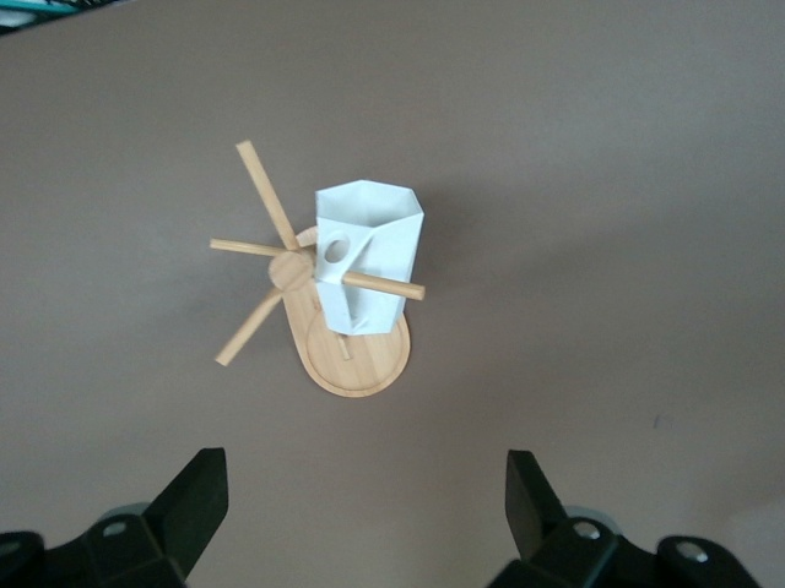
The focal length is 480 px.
wrist view, fingers at the cup at 374,232, up or down? Use a full sentence.
Answer:
In my own camera frame, to point at the cup at 374,232 I have to go up.
The cup at 374,232 — how far ahead of the fingertips along the approach axis (centimeters)? Use a full sentence.
Answer:
The fingertips would come level with the cup at 374,232 after a forward move of 16.7 centimetres.
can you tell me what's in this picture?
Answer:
a pale blue angular cup is hanging on a wooden peg stand on a plain greyish surface, with two black gripper fingers at the bottom of the view.
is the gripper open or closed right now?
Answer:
the gripper is open, with its two fingers spread well apart.
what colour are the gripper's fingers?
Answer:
the gripper's fingers are black.
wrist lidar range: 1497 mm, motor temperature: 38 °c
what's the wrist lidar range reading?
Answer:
the wrist lidar range reads 1497 mm.
